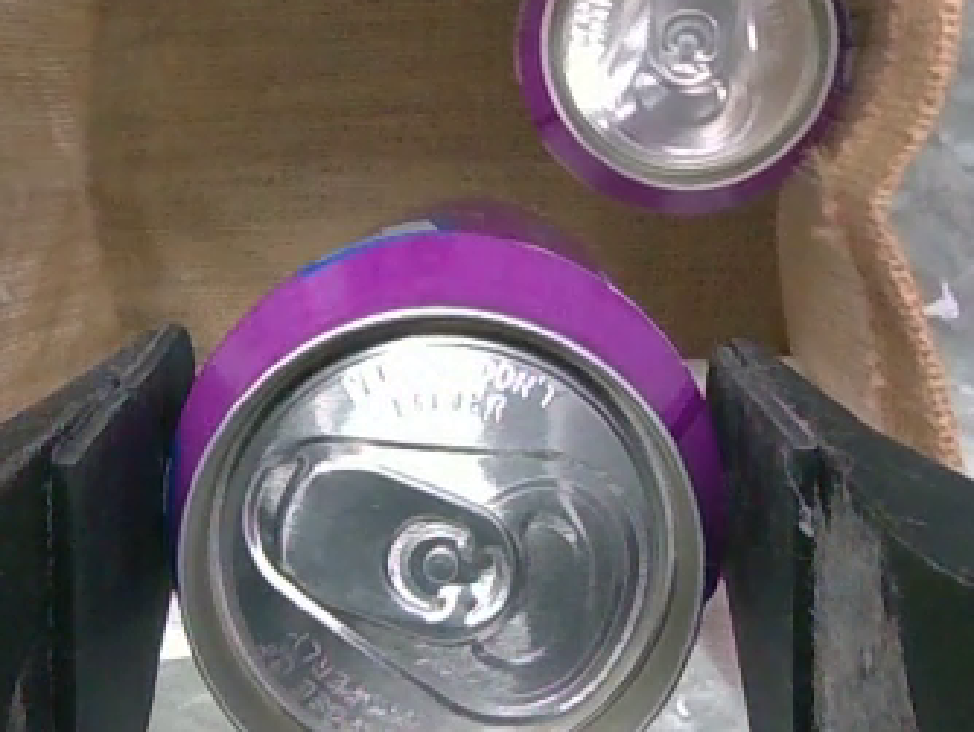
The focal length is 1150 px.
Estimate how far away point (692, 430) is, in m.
0.13
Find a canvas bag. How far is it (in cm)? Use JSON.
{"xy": [123, 71], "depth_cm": 33.3}
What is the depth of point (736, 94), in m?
0.21
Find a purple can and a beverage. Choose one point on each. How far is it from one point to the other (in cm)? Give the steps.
Purple can: pixel (447, 479), depth ≈ 12.0 cm
Beverage: pixel (680, 33), depth ≈ 21.1 cm
Gap across the image ≈ 7.2 cm
Depth gap = 21.1 − 12.0 = 9.1 cm
Total distance = √(gap across the image² + depth gap²) = √(7.2² + 9.1²) = 11.6 cm
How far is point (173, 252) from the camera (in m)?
0.34
